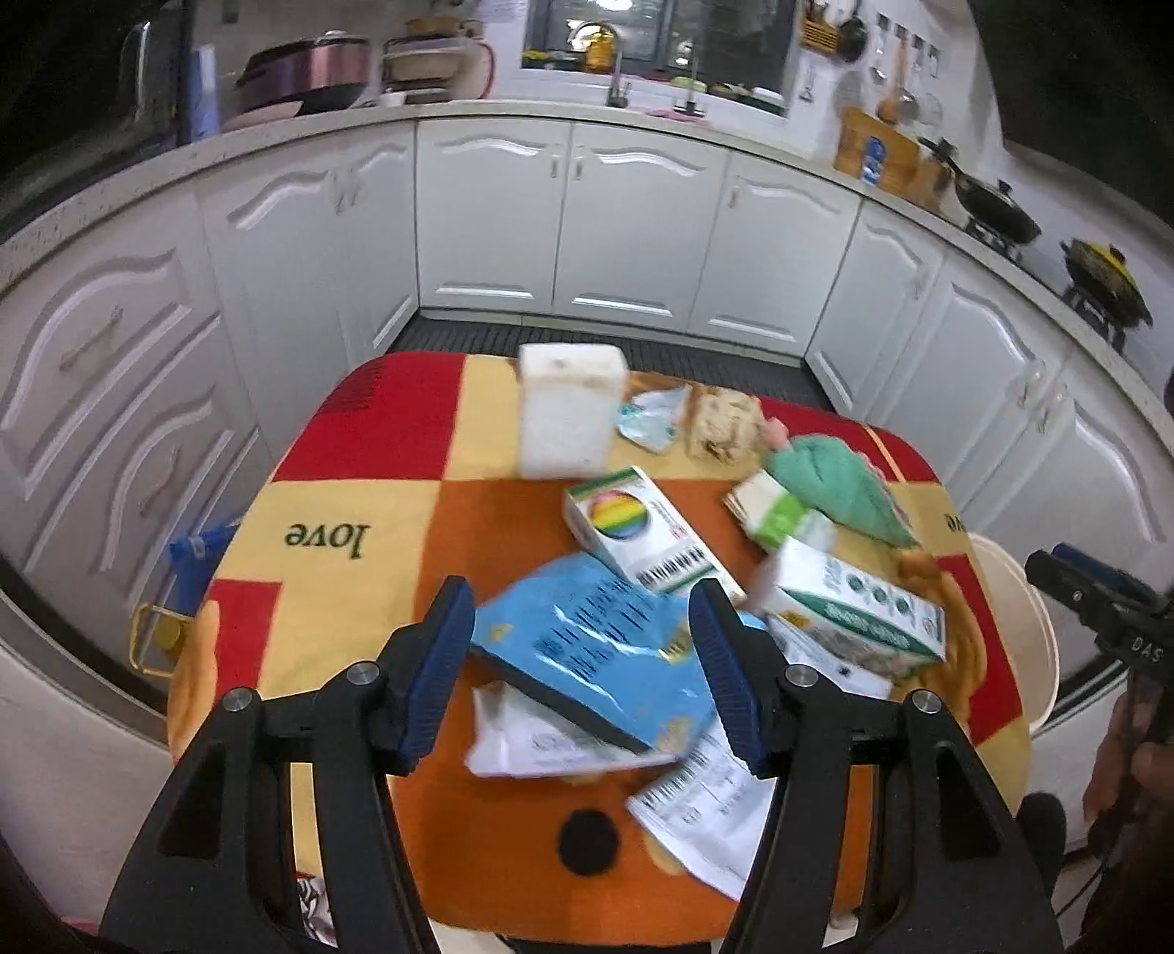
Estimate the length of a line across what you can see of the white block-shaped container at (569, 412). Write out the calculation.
True span ~ 5.5 cm
Edge pixels: (520, 411), (619, 411)
Span in the image = 619 - 520 = 99 px
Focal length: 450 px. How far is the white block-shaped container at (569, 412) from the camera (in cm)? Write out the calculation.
Depth = focal length * true span / span in the image = 450 * 5.5 / 99 = 25.0 cm
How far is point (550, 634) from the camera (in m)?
0.18
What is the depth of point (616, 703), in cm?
15.8
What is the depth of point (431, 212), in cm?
116.0
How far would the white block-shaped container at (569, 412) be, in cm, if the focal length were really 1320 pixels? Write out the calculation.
Depth = focal length * true span / span in the image = 1320 * 5.5 / 99 = 73.3 cm
